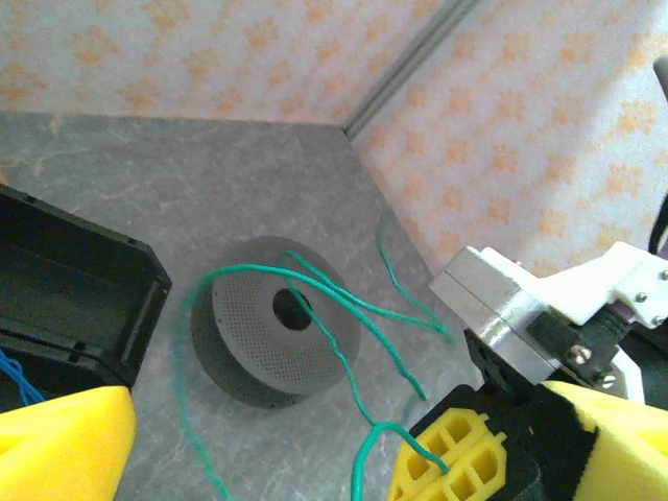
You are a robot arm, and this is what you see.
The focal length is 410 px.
Q1. The grey perforated spool's position minus the fingertip position, in camera axes x right, y down, z forward, units of inches: what is it?
A1. -3.2, 2.5, 13.2

